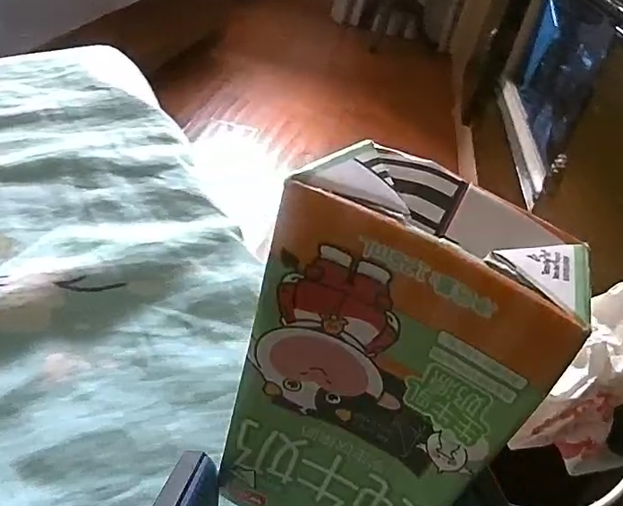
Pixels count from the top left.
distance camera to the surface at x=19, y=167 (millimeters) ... 249
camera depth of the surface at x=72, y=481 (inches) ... 5
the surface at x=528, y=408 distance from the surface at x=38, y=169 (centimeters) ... 25
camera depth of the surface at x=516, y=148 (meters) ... 0.91
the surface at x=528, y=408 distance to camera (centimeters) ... 8
